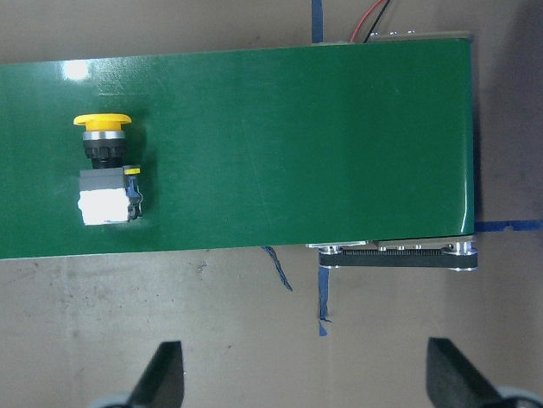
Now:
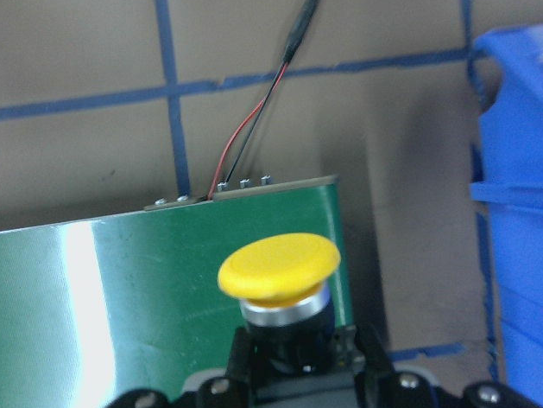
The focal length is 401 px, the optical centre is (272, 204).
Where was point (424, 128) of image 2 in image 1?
[530, 25]
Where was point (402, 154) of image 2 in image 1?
[509, 46]
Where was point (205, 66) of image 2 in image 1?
out of view
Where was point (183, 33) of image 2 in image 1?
out of view
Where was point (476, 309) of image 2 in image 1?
out of view
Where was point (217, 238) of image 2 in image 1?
[369, 75]
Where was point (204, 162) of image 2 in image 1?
[337, 36]
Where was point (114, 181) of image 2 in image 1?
[257, 46]
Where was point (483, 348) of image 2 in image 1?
out of view
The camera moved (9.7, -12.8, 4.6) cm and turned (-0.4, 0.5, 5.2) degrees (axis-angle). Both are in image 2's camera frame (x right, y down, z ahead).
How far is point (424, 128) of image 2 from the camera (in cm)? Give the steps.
In image 1: (530, 25)
Lens distortion: small
Corrected for the turn = (530, 25) rotated by (0.4, -0.5, -5.2) degrees = (509, 0)
Parallax in y = 0 − 128 = -128 px
Pixels from centre = 0 − 204 = -204 px
Depth = (focal length × move down − pixels from centre × move ahead) / parallax = (401 × (-12.8) − (-204) × 4.6) / (-128) = (-5132.8 − (-938.4)) / (-128) = -4194.4 / (-128) = 32.8 cm
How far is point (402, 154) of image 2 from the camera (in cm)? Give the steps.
In image 1: (509, 46)
Lens distortion: small
Corrected for the turn = (509, 46) rotated by (0.4, -0.5, -5.2) degrees = (490, 23)
Parallax in y = 23 − 154 = -131 px
Pixels from centre = 23 − 204 = -181 px
Depth = (focal length × move down − pixels from centre × move ahead) / parallax = (401 × (-12.8) − (-181) × 4.6) / (-131) = (-5132.8 − (-832.6)) / (-131) = -4300.2 / (-131) = 32.8 cm
